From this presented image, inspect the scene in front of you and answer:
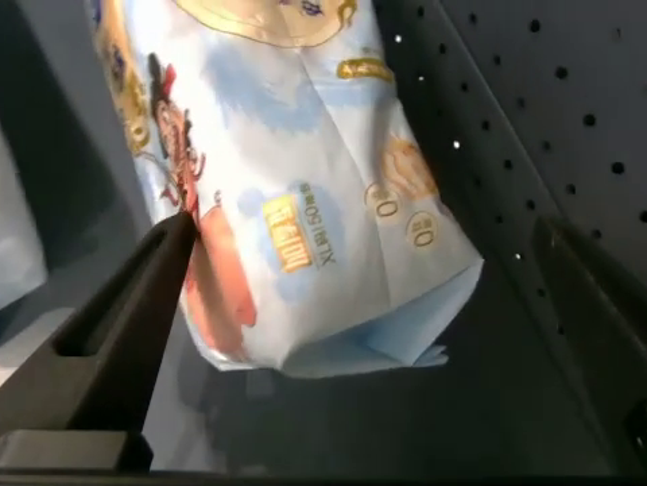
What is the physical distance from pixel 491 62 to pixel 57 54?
21.6 cm

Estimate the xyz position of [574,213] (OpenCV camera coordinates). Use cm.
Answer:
(12.9, -1.5, 22.9)

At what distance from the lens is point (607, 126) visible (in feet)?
0.680

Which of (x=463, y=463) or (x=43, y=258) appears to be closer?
(x=43, y=258)

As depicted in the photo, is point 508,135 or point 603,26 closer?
point 603,26

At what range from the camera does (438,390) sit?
23.9 centimetres

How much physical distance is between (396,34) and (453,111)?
0.210 ft

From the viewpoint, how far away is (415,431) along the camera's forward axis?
0.742ft

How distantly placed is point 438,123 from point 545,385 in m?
0.170

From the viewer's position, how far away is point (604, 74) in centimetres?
20.2

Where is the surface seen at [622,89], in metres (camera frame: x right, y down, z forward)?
(0.133, -0.068, 0.198)

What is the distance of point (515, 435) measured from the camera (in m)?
0.249

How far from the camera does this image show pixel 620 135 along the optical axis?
20.4 centimetres

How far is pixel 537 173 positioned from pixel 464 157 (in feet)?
0.149

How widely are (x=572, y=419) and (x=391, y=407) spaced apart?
12.2 centimetres

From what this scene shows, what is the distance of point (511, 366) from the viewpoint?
260mm

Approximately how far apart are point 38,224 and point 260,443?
5.10 inches

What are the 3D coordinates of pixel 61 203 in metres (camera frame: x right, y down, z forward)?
(-0.110, -0.017, 0.186)

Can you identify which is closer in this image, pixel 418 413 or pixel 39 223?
pixel 39 223

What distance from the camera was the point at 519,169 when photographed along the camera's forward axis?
0.247m

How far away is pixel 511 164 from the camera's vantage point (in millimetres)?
255
